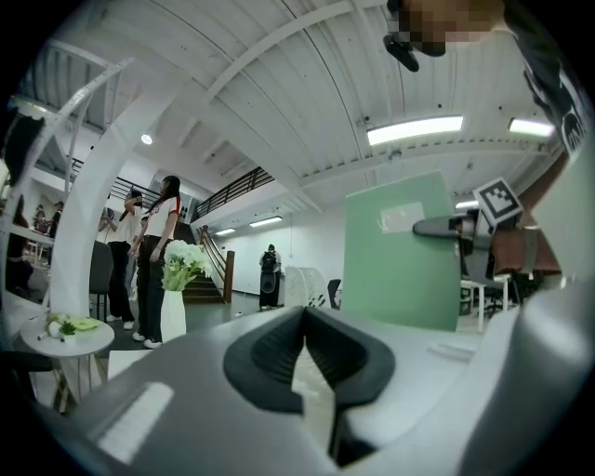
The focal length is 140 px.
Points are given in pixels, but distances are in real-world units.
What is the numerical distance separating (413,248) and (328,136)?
205.5 cm

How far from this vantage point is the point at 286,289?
0.406m

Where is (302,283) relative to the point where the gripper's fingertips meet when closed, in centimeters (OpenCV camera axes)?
(-0.3, 6.7, 25.0)

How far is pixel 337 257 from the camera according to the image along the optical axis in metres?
3.070

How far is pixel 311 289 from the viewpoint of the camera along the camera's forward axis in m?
0.332

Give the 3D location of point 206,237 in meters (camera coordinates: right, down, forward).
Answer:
(-3.205, 0.004, 4.286)

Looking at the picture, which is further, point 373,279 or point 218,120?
point 218,120

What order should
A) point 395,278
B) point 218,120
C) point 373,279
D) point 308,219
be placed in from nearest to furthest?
point 395,278
point 373,279
point 218,120
point 308,219

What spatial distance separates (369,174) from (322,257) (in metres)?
2.034

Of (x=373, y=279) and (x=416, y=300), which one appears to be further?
(x=373, y=279)

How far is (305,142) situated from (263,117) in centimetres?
67.9

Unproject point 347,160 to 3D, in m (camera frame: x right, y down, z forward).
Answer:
(0.771, -1.277, 2.090)

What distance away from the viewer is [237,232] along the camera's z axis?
4.961 meters

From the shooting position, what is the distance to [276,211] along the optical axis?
392.6 cm

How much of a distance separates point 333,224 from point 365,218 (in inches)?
122.33

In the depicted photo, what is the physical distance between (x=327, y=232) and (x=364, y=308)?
3.144 m

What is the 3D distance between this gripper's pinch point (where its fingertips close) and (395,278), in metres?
0.207

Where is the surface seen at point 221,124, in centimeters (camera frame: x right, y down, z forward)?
(-91.4, -131.7, 123.7)

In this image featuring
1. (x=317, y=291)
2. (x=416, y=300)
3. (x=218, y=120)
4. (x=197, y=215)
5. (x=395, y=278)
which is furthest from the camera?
(x=197, y=215)

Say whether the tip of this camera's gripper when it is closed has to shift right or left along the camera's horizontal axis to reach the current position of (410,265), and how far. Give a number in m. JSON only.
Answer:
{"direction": "right", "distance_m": 0.192}

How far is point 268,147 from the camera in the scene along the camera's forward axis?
1844mm

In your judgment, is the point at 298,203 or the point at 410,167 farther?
the point at 298,203

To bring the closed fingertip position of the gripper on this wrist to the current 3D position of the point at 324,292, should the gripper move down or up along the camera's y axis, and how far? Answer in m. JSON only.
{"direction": "down", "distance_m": 0.071}

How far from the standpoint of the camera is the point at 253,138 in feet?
5.329

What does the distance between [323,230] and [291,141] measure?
2.126 meters

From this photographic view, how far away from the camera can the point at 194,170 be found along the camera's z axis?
5342mm

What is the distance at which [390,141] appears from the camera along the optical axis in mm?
1615
